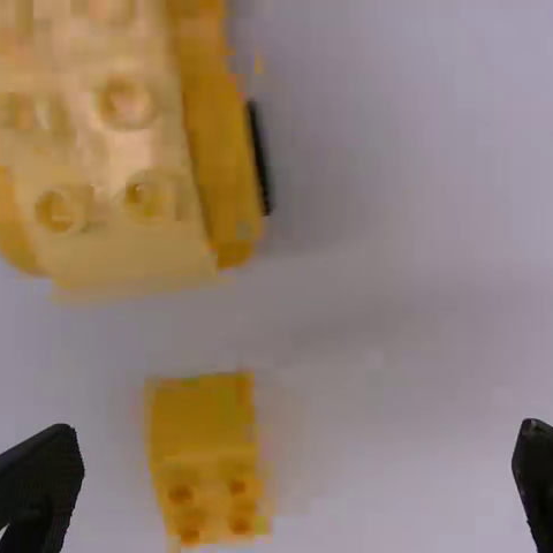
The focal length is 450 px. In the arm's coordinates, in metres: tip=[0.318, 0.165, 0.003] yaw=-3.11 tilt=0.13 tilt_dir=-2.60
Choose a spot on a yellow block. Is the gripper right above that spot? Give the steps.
Yellow block: at (203, 461)
Going straight down, the gripper lands at: (281, 350)
Error right in the image ≈ -0.023 m
Error up in the image ≈ -0.018 m
Image right, in the arm's axes = (cos(yaw), sin(yaw)) = (cos(-3.11), sin(-3.11)) = (-1.000, -0.032)
Image up, in the arm's axes = (-sin(yaw), cos(yaw)) = (0.032, -1.000)
Move = error right × image right + error up × image up = -0.023 × (-1.000, -0.032) + (-0.018) × (0.032, -1.000) = (0.022, 0.019) m
New position = tip + move = (0.318, 0.165) + (0.022, 0.019) = (0.340, 0.184) m
Length of the move = √(0.022² + 0.019²) = 0.029 m
Lined up (within 0.02 m)? 0.029 ≥ 0.02, so no
